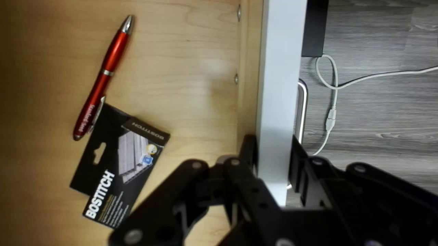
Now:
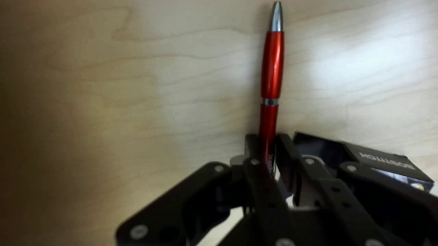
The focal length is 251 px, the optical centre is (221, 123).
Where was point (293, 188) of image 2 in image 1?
on the gripper
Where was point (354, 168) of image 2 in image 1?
on the gripper
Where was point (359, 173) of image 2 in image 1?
on the gripper
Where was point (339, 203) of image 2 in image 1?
on the gripper
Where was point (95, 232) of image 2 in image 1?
[42, 155]
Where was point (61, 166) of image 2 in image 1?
[28, 90]
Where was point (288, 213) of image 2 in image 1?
on the gripper
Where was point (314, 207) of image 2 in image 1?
on the gripper
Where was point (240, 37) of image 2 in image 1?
[196, 29]
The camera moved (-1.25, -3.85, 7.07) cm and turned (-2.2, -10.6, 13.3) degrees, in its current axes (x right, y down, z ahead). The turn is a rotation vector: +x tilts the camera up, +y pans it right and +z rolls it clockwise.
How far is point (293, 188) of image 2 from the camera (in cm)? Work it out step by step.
Same point in image 1: it moves with the camera, so can't triangulate
Estimated depth ~ 13.3 cm
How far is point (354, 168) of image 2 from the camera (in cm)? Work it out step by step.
Same point in image 1: it moves with the camera, so can't triangulate
Estimated depth ~ 11.9 cm
